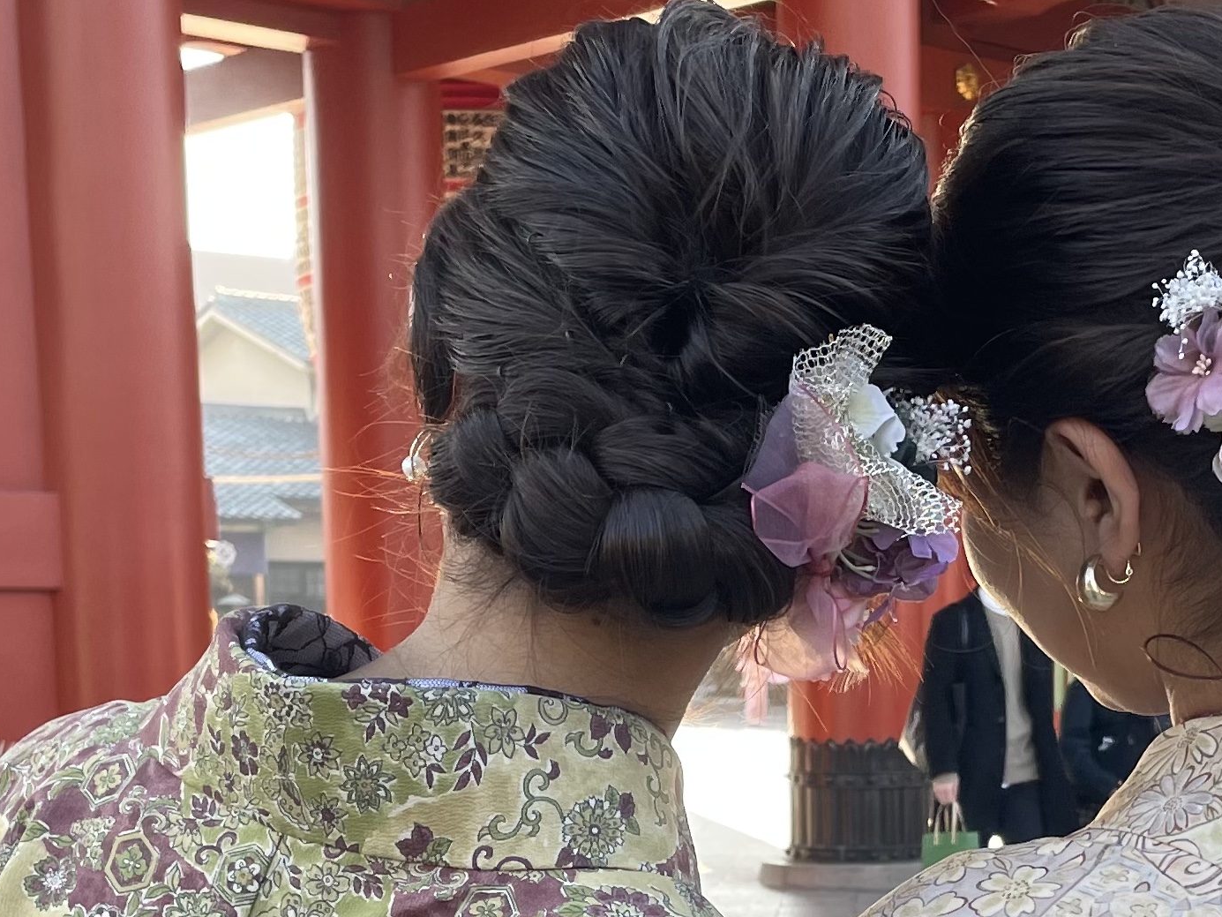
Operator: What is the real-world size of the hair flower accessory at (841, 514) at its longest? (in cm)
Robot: My estimate is 13.7 centimeters.
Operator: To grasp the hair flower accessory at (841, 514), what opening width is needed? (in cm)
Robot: Close to 7.9 centimeters.
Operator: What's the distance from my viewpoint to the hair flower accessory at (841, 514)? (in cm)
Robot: The camera is 111.0 centimeters from the hair flower accessory at (841, 514).
